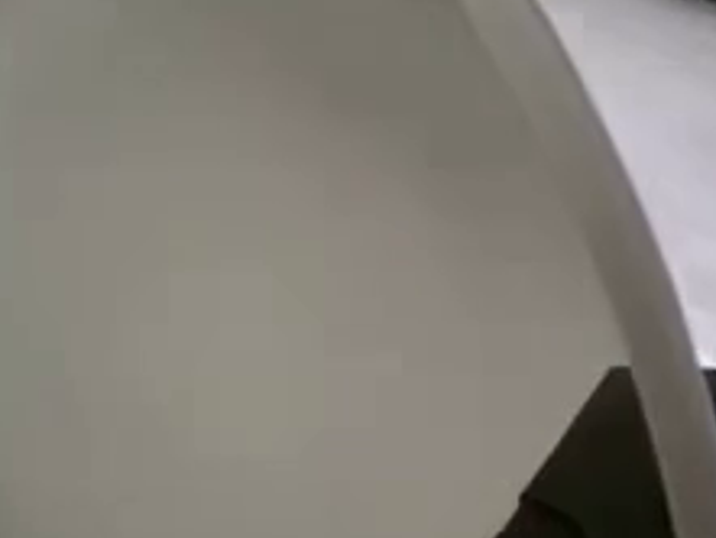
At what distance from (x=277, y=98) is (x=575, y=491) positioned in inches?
2.71

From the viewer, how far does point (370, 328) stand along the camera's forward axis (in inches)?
5.21

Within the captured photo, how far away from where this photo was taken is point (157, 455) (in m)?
0.16

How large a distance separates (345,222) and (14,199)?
2.05 inches

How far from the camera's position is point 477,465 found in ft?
0.41

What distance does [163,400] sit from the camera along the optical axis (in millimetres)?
153

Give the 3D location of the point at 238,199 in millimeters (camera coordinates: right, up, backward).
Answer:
(-15, 9, -138)

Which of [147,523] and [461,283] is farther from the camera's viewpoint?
[147,523]

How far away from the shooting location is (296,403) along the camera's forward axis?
0.14 m

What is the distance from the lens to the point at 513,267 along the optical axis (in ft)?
0.37

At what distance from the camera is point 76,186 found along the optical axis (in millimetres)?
149

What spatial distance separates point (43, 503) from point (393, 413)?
62 mm

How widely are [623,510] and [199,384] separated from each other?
3.49 inches

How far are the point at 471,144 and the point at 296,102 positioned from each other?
2.6cm

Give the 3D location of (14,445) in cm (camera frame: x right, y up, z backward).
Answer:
(-4.9, -2.6, -16.6)

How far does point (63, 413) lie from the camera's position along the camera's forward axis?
161 mm

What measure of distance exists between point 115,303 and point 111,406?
0.02 meters

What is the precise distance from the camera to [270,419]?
0.478 feet

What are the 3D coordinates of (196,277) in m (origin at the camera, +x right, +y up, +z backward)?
(-0.021, -0.001, -0.145)
